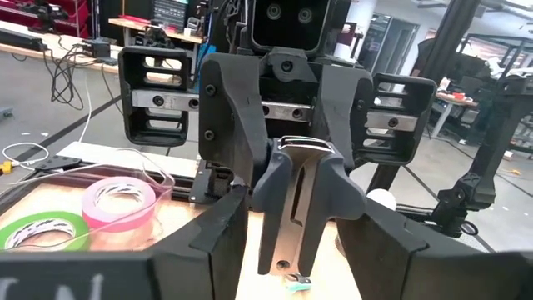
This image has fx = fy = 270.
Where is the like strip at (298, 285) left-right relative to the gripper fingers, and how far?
4.0 cm right
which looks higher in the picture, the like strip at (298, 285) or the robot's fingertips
the robot's fingertips
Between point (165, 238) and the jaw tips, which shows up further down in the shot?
point (165, 238)
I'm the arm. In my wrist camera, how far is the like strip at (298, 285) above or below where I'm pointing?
31.8 cm down
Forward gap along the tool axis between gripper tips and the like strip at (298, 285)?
26.1 cm
